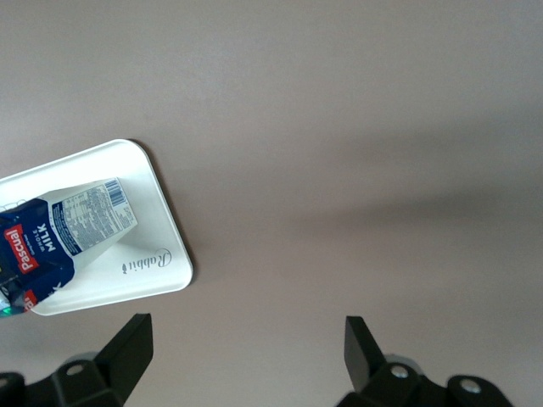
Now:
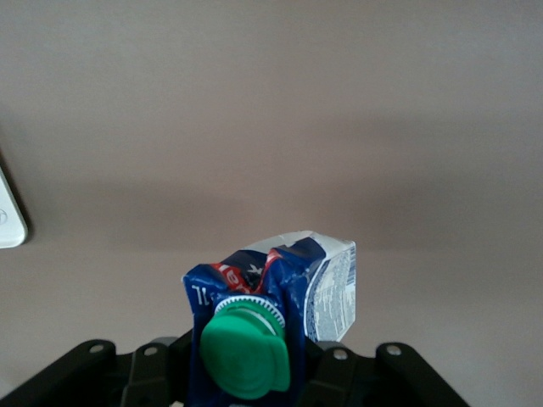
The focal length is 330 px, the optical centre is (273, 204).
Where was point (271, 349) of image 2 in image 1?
moved
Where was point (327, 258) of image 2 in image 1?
moved
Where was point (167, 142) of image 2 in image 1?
[354, 140]
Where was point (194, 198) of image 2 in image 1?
[390, 208]
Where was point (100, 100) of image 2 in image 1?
[273, 104]
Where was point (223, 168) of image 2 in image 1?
[428, 163]
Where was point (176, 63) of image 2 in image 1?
[366, 39]
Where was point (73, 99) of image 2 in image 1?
[242, 109]
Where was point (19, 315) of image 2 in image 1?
[183, 367]
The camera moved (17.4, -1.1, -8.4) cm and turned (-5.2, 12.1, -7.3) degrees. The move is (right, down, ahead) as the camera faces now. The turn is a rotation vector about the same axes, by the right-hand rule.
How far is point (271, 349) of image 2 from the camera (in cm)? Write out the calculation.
Match in image 1: it moved, so can't triangulate
Estimated depth ≈ 10.9 cm
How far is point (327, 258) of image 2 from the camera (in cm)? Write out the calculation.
Match in image 1: it moved, so can't triangulate
Estimated depth ≈ 14.9 cm
